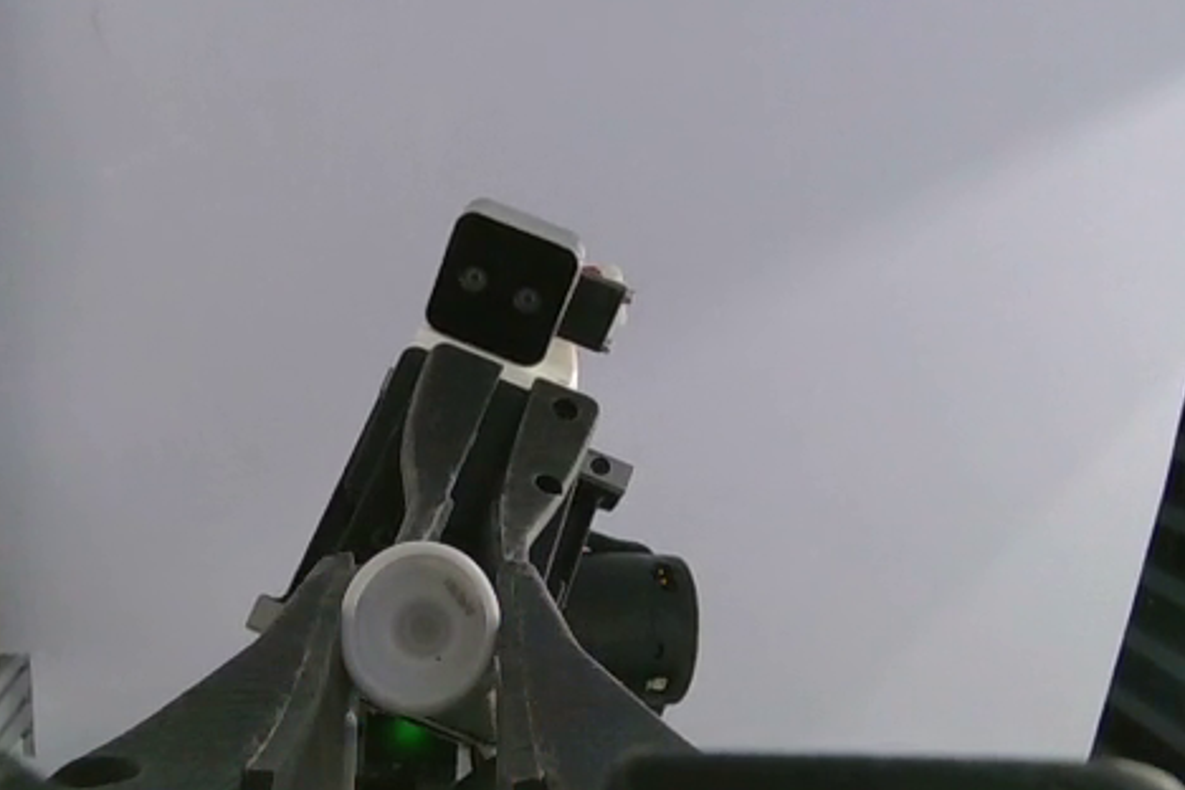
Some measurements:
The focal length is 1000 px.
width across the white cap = 0.018 m
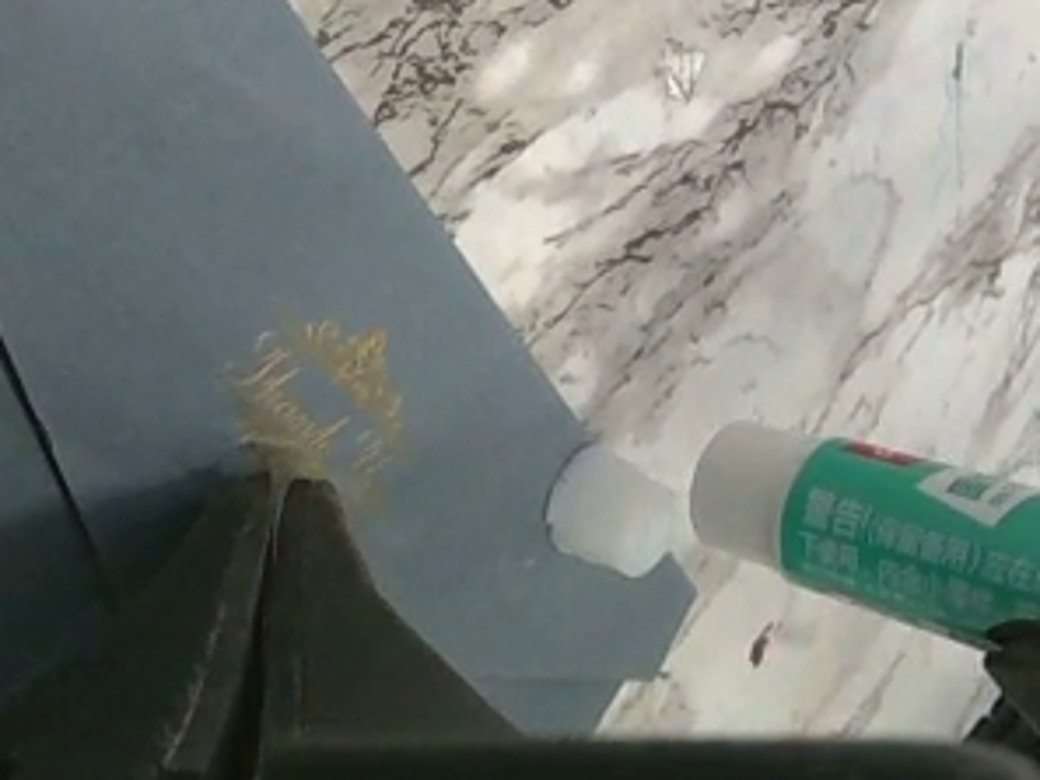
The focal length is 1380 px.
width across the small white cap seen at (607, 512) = 0.019 m
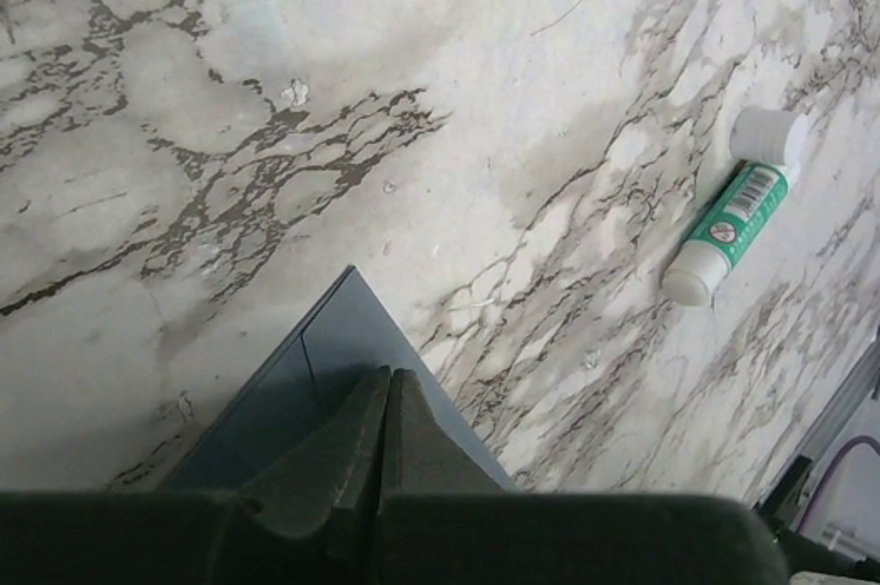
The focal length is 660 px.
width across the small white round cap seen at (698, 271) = 0.017 m
